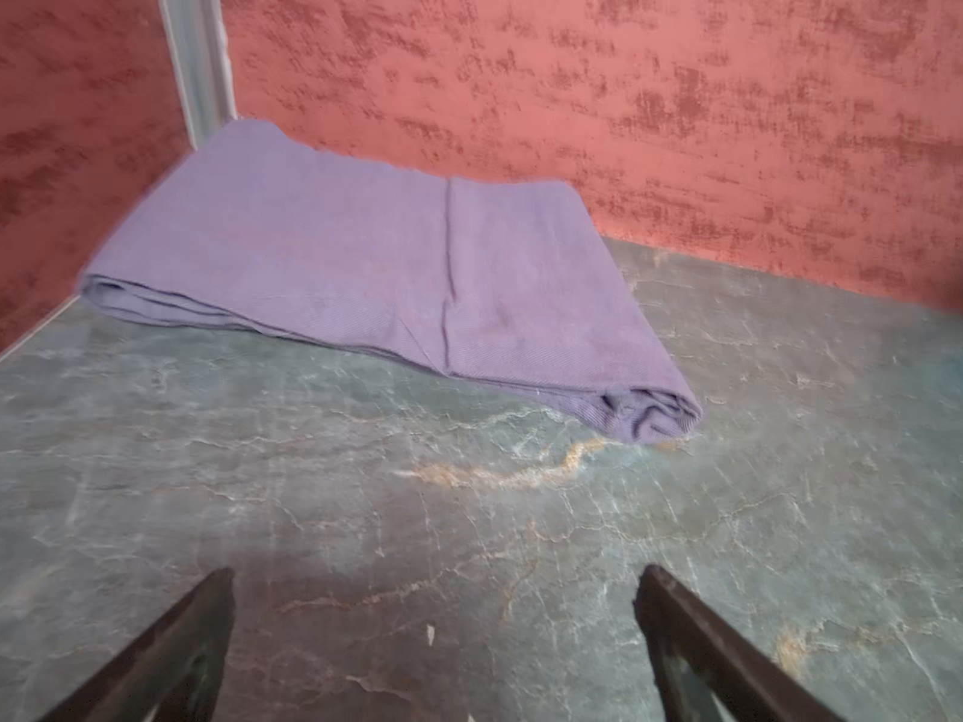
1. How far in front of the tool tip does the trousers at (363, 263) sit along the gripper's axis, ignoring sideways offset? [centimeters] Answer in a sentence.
Along the tool axis, the trousers sit beyond the tool tip by 20.1 cm.
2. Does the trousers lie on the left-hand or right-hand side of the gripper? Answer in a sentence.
With the gripper as reference, the trousers sit to the left.
